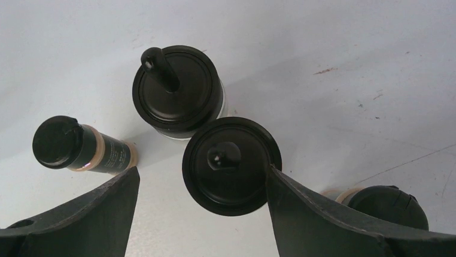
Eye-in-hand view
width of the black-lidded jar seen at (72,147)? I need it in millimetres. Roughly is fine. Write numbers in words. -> Thirty-eight millimetres.
